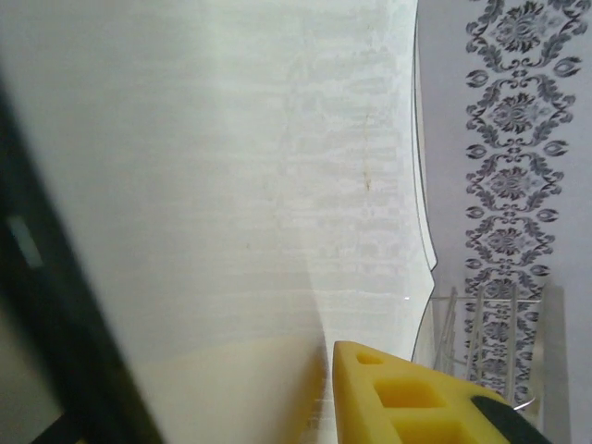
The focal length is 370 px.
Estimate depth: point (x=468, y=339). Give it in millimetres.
Roughly 415 millimetres
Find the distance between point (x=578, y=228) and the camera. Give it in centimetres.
Roughly 29.9 centimetres
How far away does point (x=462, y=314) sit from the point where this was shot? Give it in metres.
Roughly 0.399 metres
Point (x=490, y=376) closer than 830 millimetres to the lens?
Yes
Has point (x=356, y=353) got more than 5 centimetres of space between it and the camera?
Yes
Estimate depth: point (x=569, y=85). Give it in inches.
Roughly 9.9 inches
